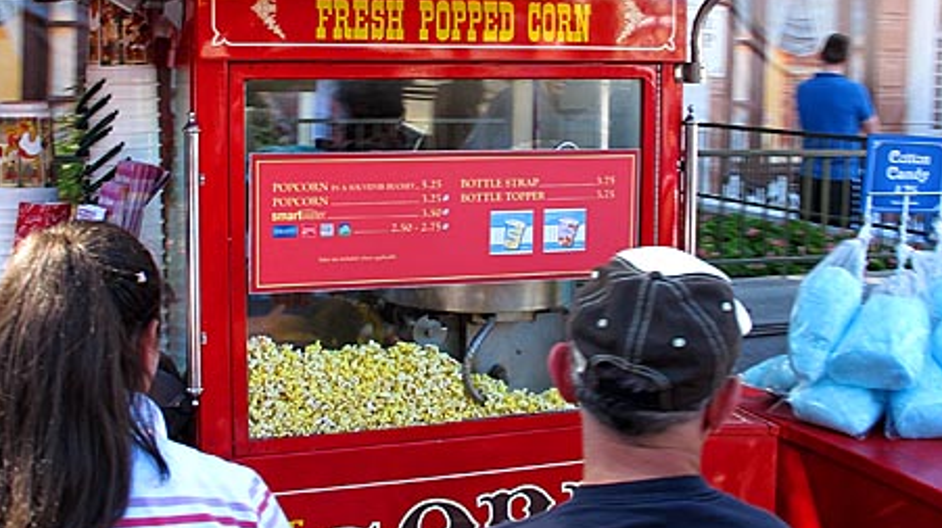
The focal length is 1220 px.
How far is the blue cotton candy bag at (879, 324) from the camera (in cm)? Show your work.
Opposite edges: (916, 272), (847, 385)
Actual size ≈ 35.6 cm
Size in pixels = √((916 - 847)² + (385 - 272)²) = 132 px
Distance = focal length × actual size / size in pixels = 1220 × 35.6 / 132 = 329.0 cm
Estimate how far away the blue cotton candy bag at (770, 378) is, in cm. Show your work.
Opposite edges: (742, 383), (791, 361)
Actual size ≈ 15.8 cm
Size in pixels = √((791 - 742)² + (383 - 361)²) = 54 px
Distance = focal length × actual size / size in pixels = 1220 × 15.8 / 54 = 357.0 cm
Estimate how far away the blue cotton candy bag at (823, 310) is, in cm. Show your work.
Opposite edges: (868, 238), (794, 374)
Actual size ≈ 42.9 cm
Size in pixels = √((868 - 794)² + (374 - 238)²) = 155 px
Distance = focal length × actual size / size in pixels = 1220 × 42.9 / 155 = 337.7 cm
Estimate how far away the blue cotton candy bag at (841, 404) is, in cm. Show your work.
Opposite edges: (788, 395), (882, 420)
Actual size ≈ 26.1 cm
Size in pixels = √((882 - 788)² + (420 - 395)²) = 97 px
Distance = focal length × actual size / size in pixels = 1220 × 26.1 / 97 = 328.3 cm
